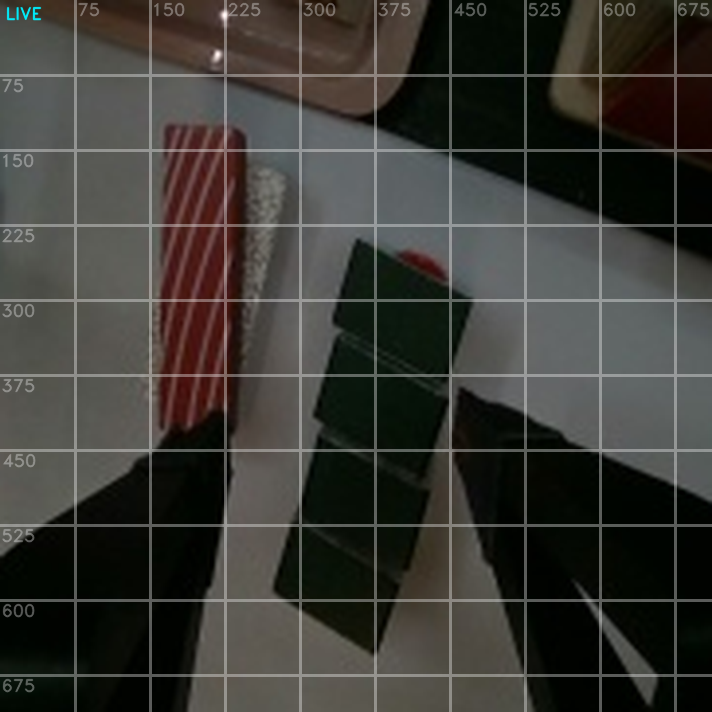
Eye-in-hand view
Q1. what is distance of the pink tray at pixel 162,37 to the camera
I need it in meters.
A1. Somewhere near 0.224 m.

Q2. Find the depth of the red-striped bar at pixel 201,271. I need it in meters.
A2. Looks like 0.200 m.

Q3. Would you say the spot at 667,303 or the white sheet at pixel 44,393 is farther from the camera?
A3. The white sheet at pixel 44,393 is further away.

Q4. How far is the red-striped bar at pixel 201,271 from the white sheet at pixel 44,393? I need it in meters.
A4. Best guess: 0.101 m.

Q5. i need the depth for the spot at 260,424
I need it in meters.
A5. The depth is 0.237 m.

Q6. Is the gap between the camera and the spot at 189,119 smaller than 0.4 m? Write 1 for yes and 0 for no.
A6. 1

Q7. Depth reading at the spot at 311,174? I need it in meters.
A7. About 0.225 m.

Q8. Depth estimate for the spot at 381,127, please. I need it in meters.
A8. Roughly 0.222 m from the viewpoint.

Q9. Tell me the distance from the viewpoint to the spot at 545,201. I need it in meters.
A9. Roughly 0.215 m from the viewpoint.

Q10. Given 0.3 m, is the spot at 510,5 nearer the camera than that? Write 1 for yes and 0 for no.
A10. 1

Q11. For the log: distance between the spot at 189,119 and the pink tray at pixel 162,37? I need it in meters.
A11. The distance is about 0.024 m.

